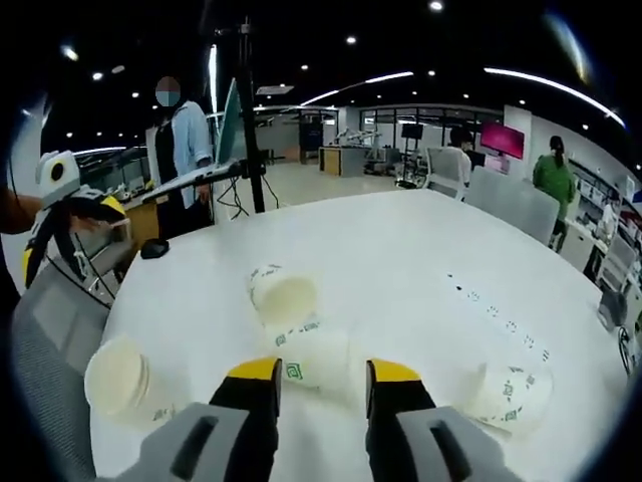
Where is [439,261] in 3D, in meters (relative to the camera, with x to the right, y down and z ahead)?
(0.233, 0.005, 0.372)

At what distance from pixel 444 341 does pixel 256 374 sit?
0.756 feet

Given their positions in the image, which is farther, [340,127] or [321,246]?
[340,127]

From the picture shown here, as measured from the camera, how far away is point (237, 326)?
24.8 cm

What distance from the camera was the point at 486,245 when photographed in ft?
1.425

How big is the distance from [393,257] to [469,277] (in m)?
0.157

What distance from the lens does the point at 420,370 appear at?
189 millimetres

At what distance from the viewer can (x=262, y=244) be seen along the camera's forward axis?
0.436 m

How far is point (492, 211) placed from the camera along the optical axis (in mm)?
660

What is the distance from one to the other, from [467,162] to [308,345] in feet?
6.708

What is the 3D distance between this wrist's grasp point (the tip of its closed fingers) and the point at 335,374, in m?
0.036

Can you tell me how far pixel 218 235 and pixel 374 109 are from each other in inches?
268.27

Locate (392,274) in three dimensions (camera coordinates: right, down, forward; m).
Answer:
(0.118, 0.026, 0.341)

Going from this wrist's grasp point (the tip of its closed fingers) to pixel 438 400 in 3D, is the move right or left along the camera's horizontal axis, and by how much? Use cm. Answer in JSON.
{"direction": "right", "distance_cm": 10.7}

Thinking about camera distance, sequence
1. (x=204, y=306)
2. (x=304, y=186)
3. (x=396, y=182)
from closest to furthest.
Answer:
(x=204, y=306), (x=304, y=186), (x=396, y=182)

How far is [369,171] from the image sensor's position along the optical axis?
5151mm

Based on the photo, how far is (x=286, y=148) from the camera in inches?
223.31

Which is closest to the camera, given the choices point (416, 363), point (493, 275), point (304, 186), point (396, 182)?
point (416, 363)

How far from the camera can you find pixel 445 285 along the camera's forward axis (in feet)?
1.013

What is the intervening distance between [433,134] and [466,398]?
6471mm

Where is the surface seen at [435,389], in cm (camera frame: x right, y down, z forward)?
(11.8, 13.5, 16.6)

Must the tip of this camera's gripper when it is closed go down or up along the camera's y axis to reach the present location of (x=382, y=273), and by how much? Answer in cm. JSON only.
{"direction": "up", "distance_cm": 3.1}

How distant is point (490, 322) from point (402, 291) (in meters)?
0.152

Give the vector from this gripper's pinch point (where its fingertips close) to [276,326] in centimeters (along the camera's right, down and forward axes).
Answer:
(-5.3, 0.7, 5.8)

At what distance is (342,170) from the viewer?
15.514ft

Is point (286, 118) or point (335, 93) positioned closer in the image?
point (335, 93)

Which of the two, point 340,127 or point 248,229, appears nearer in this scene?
point 248,229
